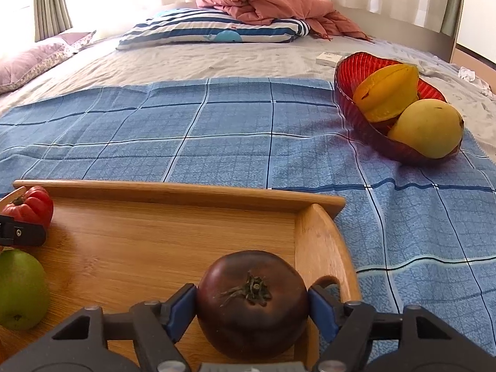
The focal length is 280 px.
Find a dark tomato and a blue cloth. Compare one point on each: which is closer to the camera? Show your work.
Dark tomato: pixel (253, 305), depth ≈ 12.5 cm
Blue cloth: pixel (182, 135), depth ≈ 33.2 cm
Depths: 12.5 < 33.2
Closer to the camera: dark tomato
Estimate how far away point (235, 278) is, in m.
0.129
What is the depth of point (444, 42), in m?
1.058
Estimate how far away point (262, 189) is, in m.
0.232
